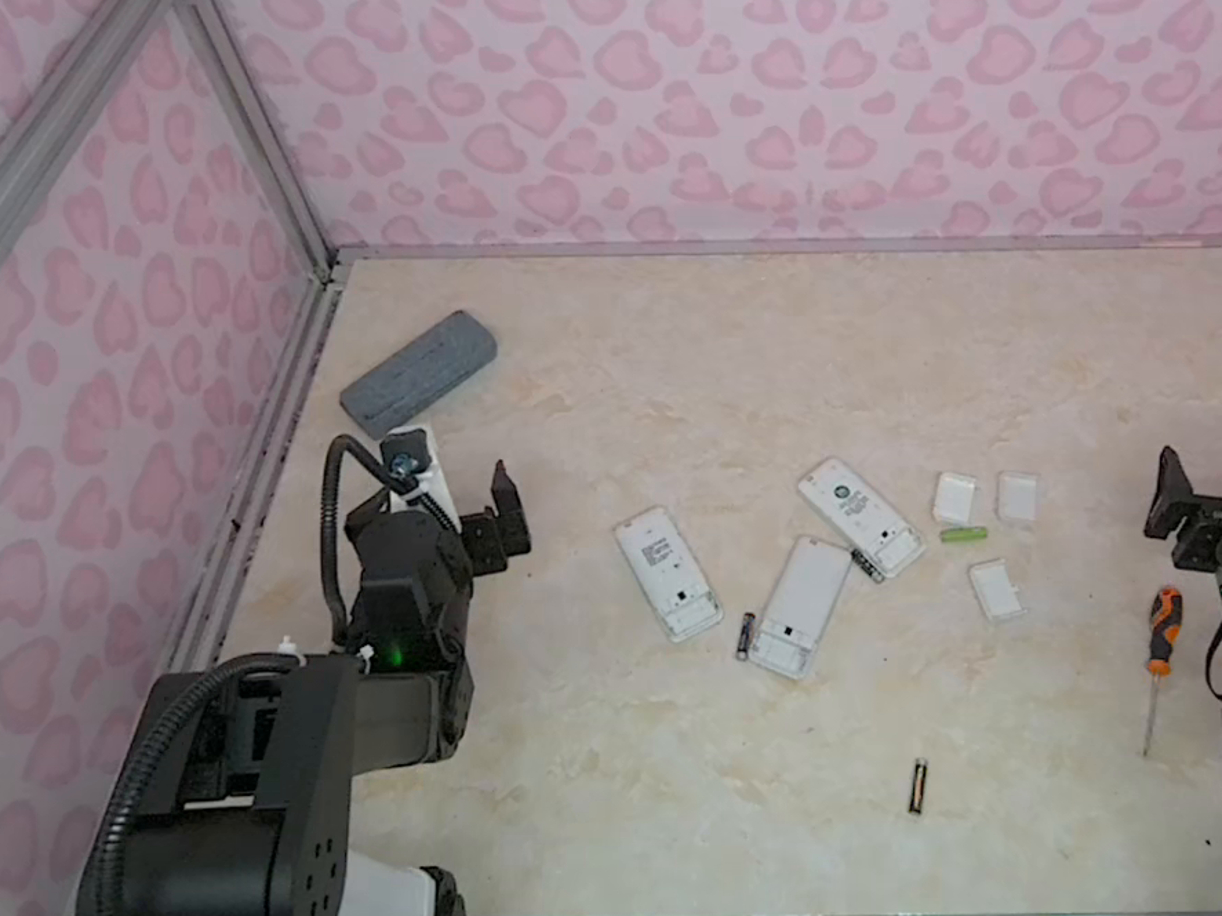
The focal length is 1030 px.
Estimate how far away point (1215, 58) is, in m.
1.079
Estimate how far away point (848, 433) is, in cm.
106.8
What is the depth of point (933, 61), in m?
1.081
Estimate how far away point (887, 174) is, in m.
1.189
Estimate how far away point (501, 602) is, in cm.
94.3
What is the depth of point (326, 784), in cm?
46.5
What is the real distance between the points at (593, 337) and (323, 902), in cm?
73.3
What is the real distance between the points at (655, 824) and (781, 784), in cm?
10.5
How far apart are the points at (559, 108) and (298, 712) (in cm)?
75.7
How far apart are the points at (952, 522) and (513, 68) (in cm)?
64.2
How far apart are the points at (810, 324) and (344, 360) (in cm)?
51.2
